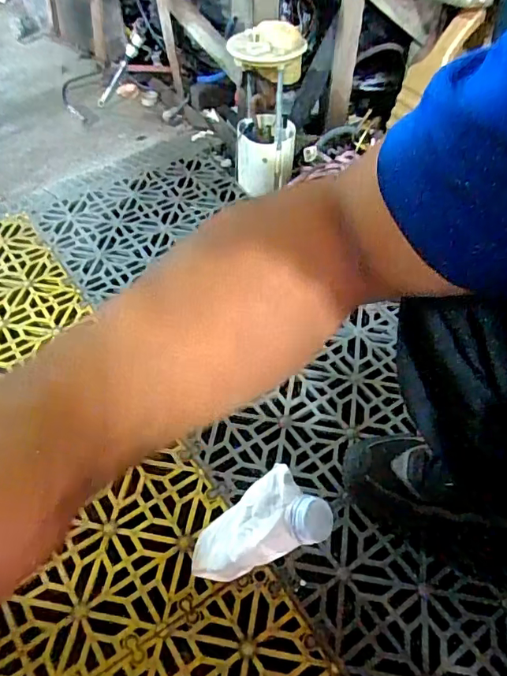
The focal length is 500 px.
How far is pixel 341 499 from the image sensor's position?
615mm

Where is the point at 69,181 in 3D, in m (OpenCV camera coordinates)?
(-0.376, -0.318, 1.047)

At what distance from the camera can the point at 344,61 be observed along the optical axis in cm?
104.4

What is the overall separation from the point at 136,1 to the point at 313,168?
56.3 centimetres

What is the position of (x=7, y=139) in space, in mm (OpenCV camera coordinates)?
(-566, -454, 1184)

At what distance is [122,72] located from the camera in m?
1.271

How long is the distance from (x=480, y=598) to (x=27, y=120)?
1314mm

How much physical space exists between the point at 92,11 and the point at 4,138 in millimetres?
368

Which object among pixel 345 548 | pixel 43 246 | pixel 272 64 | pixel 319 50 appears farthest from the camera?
pixel 319 50

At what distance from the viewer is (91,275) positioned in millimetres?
870

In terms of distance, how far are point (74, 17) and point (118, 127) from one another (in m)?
0.314

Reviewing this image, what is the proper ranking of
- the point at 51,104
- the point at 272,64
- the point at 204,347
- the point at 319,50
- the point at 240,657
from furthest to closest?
the point at 51,104 → the point at 319,50 → the point at 272,64 → the point at 240,657 → the point at 204,347

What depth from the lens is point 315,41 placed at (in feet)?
3.499

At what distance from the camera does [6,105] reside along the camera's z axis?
128.3cm

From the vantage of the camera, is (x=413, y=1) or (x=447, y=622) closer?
(x=447, y=622)

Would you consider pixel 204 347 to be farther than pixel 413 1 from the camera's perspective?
No

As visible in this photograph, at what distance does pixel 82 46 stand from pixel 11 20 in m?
0.389

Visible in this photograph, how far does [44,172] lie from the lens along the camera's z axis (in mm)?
1101

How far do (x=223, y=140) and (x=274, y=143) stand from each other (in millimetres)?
239

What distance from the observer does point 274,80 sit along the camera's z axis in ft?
2.789

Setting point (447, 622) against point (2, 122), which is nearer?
point (447, 622)

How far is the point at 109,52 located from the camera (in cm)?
124.4

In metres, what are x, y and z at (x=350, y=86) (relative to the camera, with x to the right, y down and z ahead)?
(0.207, -0.535, 1.104)
